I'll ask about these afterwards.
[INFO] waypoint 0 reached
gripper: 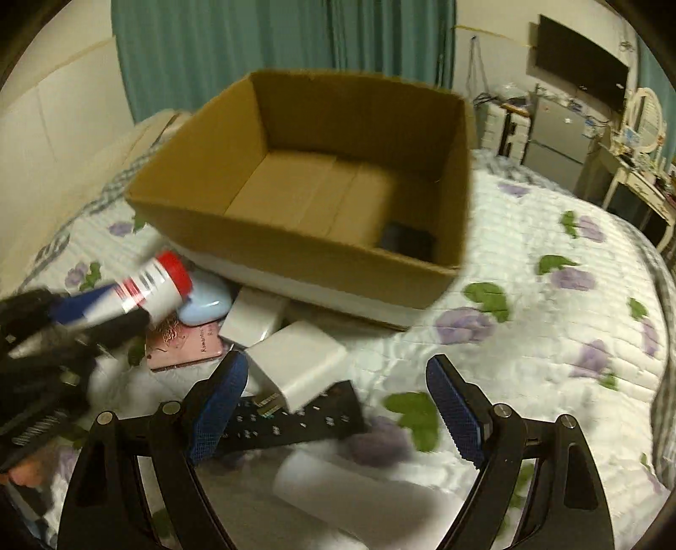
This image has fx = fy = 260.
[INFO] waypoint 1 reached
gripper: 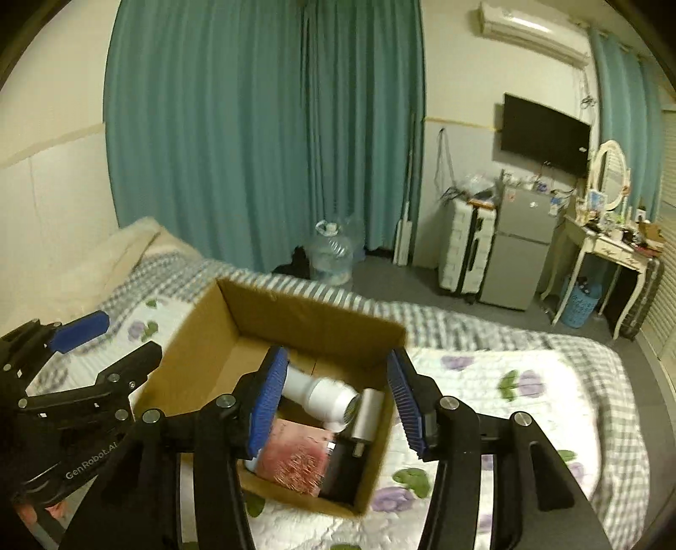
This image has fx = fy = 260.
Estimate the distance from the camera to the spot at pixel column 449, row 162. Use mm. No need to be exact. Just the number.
1574
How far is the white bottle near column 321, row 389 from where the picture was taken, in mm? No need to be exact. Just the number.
233
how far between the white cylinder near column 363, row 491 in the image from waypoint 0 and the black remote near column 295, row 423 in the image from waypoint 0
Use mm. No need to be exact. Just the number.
61
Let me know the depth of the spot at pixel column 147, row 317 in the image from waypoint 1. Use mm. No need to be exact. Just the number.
371
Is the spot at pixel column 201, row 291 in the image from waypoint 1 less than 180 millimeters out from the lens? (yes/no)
No.
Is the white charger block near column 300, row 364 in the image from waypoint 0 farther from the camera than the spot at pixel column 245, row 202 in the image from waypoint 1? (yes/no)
No.
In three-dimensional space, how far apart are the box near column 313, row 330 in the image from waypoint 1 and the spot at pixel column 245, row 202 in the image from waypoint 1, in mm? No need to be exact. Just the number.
1352
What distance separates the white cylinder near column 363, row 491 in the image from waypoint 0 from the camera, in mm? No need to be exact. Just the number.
93
